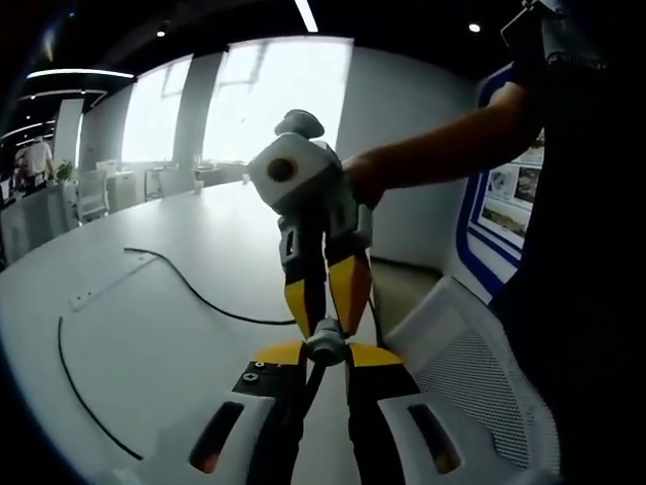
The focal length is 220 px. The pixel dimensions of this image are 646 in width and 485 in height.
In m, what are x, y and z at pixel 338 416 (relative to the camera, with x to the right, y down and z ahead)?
(0.019, 0.222, 0.213)

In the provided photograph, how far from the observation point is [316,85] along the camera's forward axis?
206.0 cm

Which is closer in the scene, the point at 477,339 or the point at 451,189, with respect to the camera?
the point at 477,339

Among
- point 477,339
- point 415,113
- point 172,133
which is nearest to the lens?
point 477,339

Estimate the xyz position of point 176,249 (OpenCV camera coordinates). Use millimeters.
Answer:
(-432, 18, 537)

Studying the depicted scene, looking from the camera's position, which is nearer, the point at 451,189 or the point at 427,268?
the point at 451,189

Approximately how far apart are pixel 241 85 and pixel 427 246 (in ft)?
10.417

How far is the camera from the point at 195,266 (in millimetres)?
481

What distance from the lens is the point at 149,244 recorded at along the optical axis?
525mm

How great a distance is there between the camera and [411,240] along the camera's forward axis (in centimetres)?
242.4

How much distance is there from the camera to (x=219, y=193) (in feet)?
4.386

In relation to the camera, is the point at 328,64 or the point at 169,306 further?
the point at 328,64

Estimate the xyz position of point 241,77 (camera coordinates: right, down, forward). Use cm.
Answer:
(-110.3, -223.8, 218.1)

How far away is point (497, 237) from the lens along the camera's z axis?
1.402 m

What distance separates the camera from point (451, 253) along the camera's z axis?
2176 mm

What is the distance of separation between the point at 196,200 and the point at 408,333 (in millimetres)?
1206

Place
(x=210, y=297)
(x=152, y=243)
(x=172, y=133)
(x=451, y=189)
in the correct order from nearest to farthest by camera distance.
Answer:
(x=210, y=297)
(x=152, y=243)
(x=451, y=189)
(x=172, y=133)

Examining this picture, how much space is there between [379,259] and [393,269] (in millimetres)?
228

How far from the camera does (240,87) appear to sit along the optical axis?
223.5cm

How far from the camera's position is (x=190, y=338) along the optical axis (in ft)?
0.920

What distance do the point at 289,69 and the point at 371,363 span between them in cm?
296.8

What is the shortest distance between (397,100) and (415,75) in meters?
0.415

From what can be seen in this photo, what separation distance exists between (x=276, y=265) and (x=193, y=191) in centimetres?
115.3
